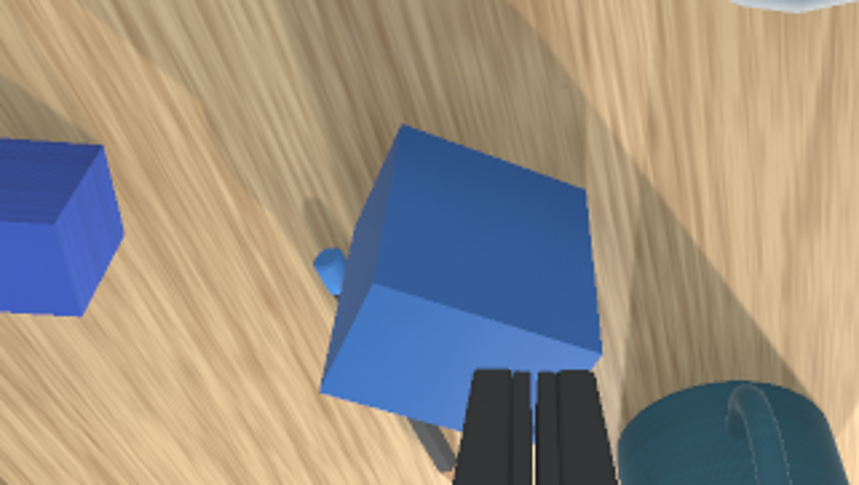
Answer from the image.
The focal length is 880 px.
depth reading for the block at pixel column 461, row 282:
23 centimeters
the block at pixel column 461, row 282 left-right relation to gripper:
Left
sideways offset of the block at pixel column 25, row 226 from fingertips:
14 centimeters left
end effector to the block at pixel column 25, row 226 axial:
11 centimeters
